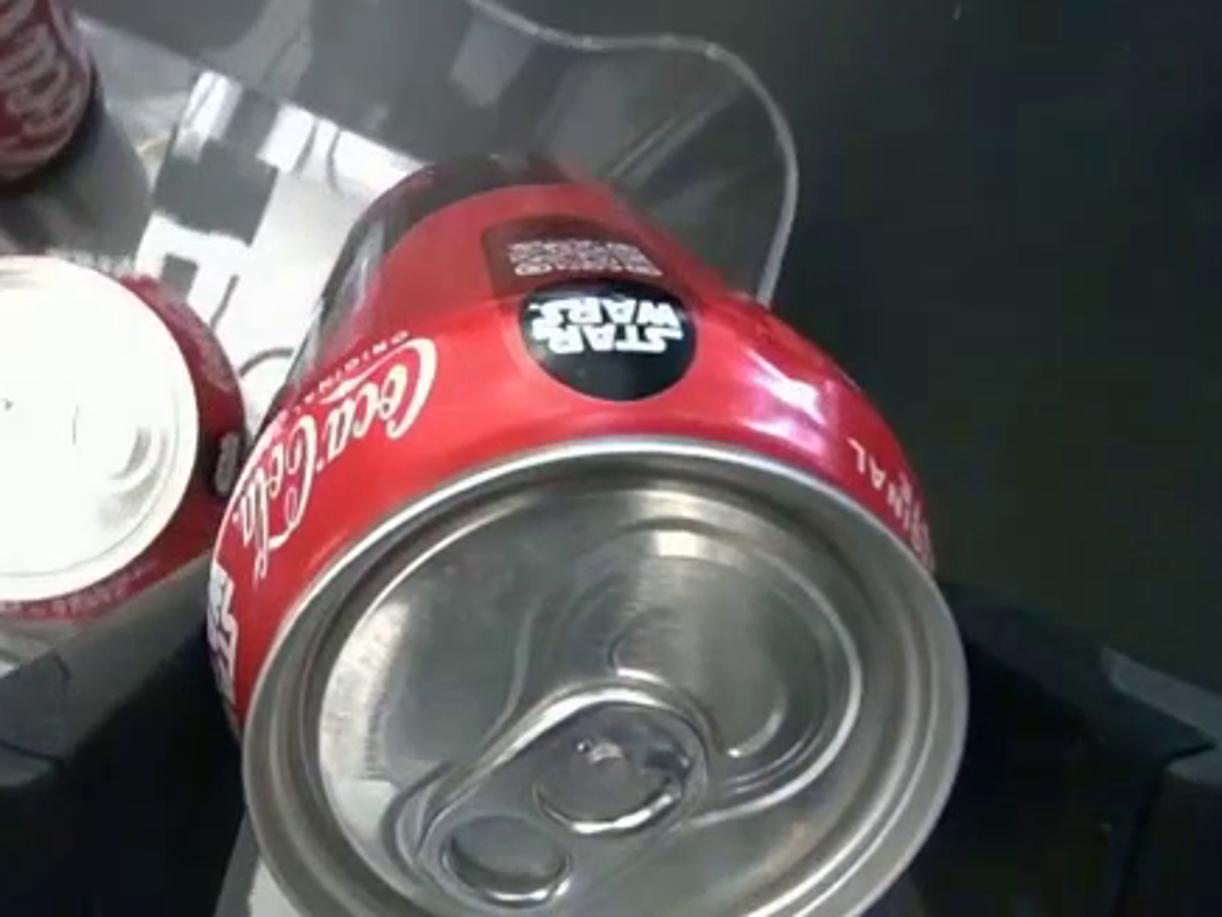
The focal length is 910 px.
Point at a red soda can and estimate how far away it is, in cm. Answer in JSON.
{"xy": [587, 654], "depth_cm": 7.0}
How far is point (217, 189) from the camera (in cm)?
27.3
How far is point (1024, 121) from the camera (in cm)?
33.0
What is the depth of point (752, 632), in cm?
7.0
